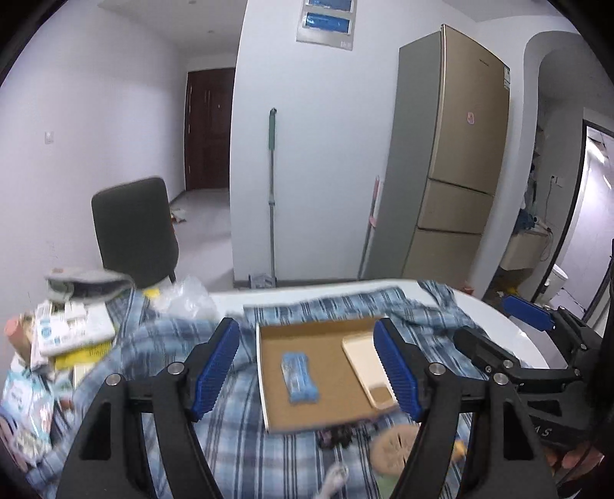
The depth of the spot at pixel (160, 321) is 30.5 centimeters.
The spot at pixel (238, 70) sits 93.9 centimeters from the camera.
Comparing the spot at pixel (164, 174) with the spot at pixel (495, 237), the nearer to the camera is the spot at pixel (495, 237).
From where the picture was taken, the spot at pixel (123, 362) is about 21.5 centimeters away.
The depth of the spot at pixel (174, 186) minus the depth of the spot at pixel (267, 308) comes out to 266.2 centimeters.
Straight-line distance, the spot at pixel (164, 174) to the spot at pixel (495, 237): 377.8 centimeters.
